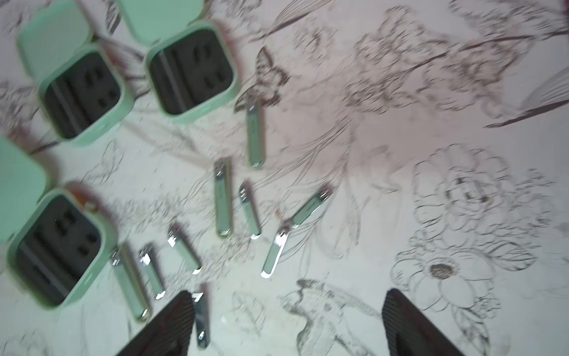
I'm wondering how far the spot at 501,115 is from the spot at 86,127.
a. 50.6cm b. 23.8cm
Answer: a. 50.6cm
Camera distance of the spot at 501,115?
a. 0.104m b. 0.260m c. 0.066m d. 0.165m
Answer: b. 0.260m
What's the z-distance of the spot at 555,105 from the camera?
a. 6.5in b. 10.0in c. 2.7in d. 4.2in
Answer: b. 10.0in
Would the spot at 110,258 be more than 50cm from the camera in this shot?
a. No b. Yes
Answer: a. No
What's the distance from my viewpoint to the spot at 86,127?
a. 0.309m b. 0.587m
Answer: a. 0.309m
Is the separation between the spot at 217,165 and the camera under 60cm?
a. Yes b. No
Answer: a. Yes
